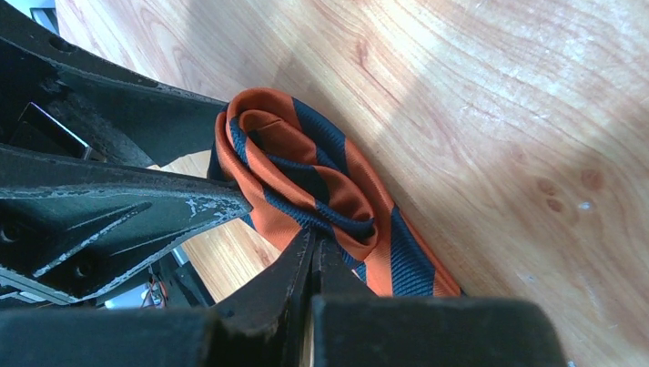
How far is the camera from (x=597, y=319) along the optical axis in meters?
0.102

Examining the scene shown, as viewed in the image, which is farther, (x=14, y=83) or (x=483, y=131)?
(x=14, y=83)

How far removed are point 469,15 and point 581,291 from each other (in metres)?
0.080

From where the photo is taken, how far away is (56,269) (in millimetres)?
145

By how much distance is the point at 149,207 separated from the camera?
0.141 m

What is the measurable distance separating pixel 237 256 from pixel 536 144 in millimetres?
205

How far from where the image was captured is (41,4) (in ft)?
1.510

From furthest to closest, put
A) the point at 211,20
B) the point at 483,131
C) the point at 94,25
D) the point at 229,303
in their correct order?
1. the point at 94,25
2. the point at 211,20
3. the point at 483,131
4. the point at 229,303

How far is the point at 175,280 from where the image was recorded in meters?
0.355

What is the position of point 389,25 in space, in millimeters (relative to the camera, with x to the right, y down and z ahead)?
(20, -49, 122)

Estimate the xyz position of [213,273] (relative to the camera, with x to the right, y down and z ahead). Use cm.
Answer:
(-8.6, 7.0, 30.4)

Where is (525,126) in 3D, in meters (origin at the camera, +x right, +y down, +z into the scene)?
(0.053, -0.015, 0.101)

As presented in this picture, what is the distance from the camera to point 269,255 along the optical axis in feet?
0.746

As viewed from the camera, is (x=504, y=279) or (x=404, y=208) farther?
(x=404, y=208)

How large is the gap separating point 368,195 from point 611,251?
2.93 inches

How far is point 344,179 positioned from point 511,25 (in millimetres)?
70

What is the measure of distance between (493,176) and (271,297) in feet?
0.234

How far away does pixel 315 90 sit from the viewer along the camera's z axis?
15.6 cm

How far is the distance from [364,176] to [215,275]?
20.2cm

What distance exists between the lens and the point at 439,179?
126 mm

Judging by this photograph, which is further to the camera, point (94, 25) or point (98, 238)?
point (94, 25)

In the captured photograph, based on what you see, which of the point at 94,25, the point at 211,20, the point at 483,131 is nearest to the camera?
the point at 483,131

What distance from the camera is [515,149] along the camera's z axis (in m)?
0.105
